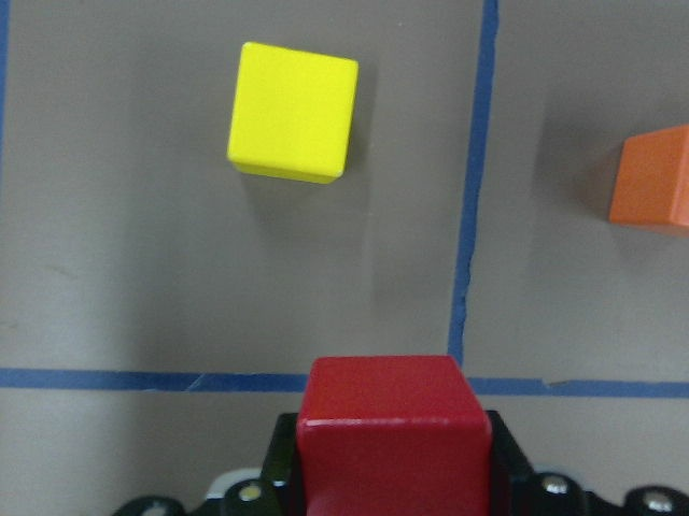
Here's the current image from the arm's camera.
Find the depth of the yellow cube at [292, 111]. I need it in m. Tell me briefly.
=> The yellow cube at [292, 111] sits 0.21 metres from the camera.
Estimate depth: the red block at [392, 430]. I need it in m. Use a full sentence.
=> Along the camera's viewing axis, the red block at [392, 430] is 0.13 metres out.
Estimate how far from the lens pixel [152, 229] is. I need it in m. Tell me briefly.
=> Pixel [152, 229] is at a depth of 0.25 metres.
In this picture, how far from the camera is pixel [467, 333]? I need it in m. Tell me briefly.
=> The camera's distance to pixel [467, 333] comes out to 0.28 metres.
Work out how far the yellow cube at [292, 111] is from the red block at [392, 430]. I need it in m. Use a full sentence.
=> In the real scene, the yellow cube at [292, 111] and the red block at [392, 430] are separated by 0.14 metres, point to point.
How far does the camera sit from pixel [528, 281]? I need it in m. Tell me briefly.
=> The camera is separated from pixel [528, 281] by 0.28 metres.
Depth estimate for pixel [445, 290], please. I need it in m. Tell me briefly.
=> Pixel [445, 290] sits 0.28 metres from the camera.
